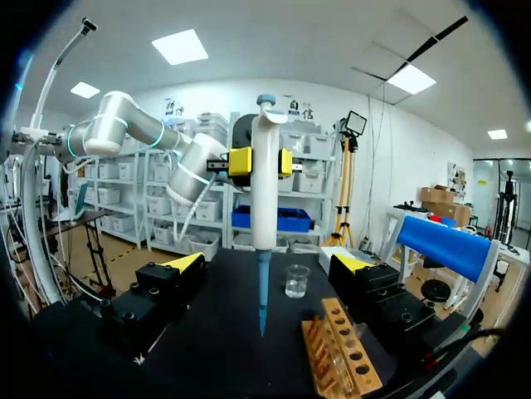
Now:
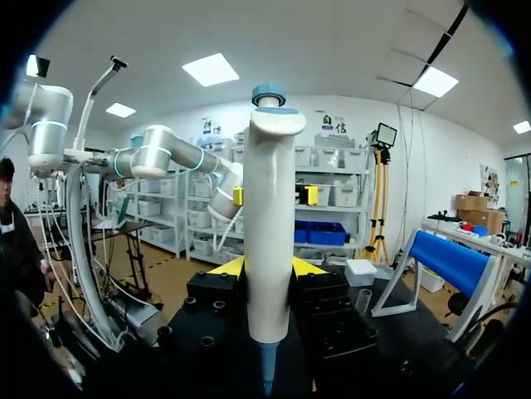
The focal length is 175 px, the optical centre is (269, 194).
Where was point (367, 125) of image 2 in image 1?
[336, 113]
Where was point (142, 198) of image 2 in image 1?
[101, 185]
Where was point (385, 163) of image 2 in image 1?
[352, 151]
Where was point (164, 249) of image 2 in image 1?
[125, 240]
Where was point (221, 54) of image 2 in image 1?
[193, 30]
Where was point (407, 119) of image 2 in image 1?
[377, 111]
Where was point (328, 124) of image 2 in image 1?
[295, 109]
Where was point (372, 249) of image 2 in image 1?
[339, 236]
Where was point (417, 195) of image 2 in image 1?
[382, 185]
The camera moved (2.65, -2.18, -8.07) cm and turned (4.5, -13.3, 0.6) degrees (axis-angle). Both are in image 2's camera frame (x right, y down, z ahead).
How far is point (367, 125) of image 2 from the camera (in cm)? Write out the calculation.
Same point in image 1: (336, 113)
Lens distortion: too large to triangulate
Depth ≈ 218.3 cm
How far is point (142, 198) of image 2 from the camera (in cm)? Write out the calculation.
Same point in image 1: (101, 185)
Lens distortion: too large to triangulate
Depth ≈ 298.1 cm
